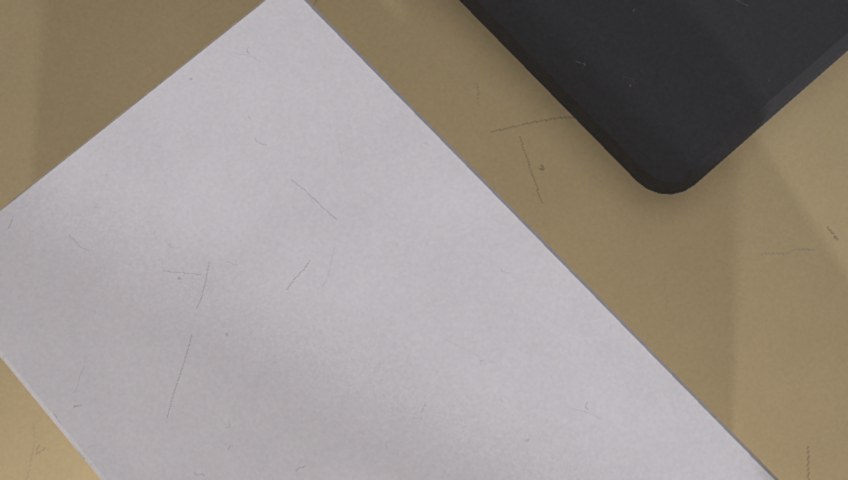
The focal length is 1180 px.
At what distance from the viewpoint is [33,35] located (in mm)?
280

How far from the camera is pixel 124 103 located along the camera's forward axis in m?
0.275

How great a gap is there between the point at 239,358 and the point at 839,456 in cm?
13.2

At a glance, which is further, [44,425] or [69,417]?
[44,425]

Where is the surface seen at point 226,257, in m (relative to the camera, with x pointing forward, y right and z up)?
(0.208, -0.035, -0.003)

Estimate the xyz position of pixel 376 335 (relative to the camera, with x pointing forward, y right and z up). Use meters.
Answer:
(0.204, -0.008, -0.016)

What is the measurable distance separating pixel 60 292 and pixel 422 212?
0.065 meters

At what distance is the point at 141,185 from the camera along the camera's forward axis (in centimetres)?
21.2

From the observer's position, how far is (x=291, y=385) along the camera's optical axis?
0.202m

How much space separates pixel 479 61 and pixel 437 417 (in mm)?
107

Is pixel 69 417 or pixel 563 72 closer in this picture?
pixel 69 417

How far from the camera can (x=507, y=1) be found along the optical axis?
0.269 metres

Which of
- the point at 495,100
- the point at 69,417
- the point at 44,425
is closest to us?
the point at 69,417

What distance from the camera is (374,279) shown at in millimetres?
207

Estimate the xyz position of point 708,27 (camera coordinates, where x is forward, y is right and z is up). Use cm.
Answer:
(26.7, 6.4, 4.8)

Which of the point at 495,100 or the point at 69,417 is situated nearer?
the point at 69,417

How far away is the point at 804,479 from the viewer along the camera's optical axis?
0.250 m

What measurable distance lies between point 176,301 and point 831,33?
0.521 ft

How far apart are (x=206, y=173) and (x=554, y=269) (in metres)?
0.065

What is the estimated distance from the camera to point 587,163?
27.1 cm

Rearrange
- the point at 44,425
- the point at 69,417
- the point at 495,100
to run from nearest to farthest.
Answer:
the point at 69,417, the point at 44,425, the point at 495,100

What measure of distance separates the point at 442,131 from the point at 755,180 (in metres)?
0.072

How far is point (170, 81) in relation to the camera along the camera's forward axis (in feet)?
0.715
